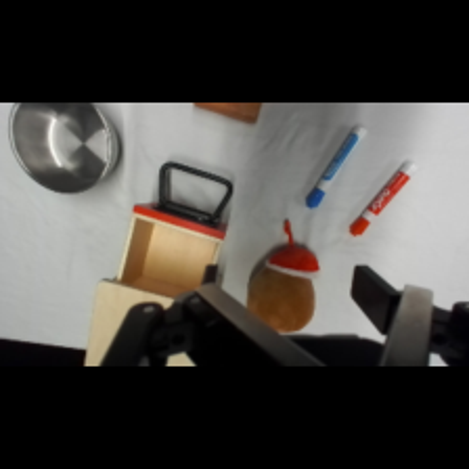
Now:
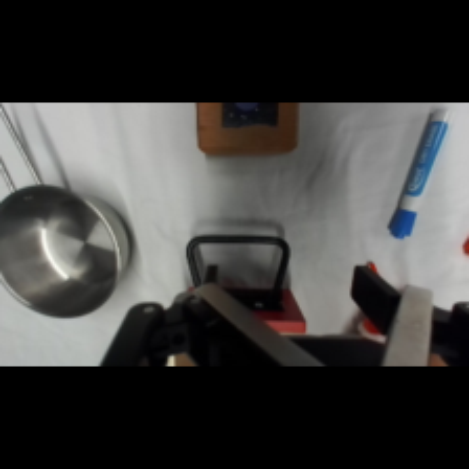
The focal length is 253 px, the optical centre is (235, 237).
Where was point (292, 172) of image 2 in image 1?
[251, 138]
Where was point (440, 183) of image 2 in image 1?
[346, 178]
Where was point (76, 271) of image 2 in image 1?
[69, 163]
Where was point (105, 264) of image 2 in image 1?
[93, 168]
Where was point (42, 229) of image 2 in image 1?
[53, 119]
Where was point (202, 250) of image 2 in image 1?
[172, 173]
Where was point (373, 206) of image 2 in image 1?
[299, 180]
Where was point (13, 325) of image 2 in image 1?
[4, 192]
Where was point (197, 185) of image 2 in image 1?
[182, 126]
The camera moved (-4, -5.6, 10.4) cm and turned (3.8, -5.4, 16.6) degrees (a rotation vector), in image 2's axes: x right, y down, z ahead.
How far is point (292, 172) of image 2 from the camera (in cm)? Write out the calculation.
In image 1: (251, 138)
Lens distortion: small
With the camera's turn undone = (251, 138) rotated by (-3.8, 5.4, -16.6) degrees = (248, 152)
Parallax in x = 248 - 292 = -44 px
Pixels from centre = 248 - 235 = 13 px
Depth = (focal length · move right - pixels from centre · move ahead) / parallax = (253 · (-4) - 13 · 10.4) / (-44) = (-1012 - 135.2) / (-44) = -1147.2 / (-44) = 26.1 cm
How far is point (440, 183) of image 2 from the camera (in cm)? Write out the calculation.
In image 1: (346, 178)
Lens distortion: small
With the camera's turn undone = (346, 178) rotated by (-3.8, 5.4, -16.6) degrees = (353, 160)
Parallax in x = 353 - 440 = -87 px
Pixels from centre = 353 - 235 = 118 px
Depth = (focal length · move right - pixels from centre · move ahead) / parallax = (253 · (-4) - 118 · 10.4) / (-87) = (-1012 - 1227.2) / (-87) = -2239.2 / (-87) = 25.7 cm
